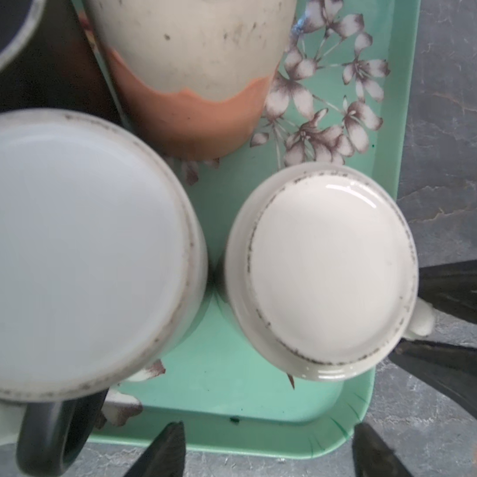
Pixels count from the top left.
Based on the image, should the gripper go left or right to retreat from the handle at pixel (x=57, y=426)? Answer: right
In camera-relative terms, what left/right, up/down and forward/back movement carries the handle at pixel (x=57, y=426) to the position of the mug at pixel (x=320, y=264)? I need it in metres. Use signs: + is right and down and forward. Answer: [0.093, -0.053, 0.008]
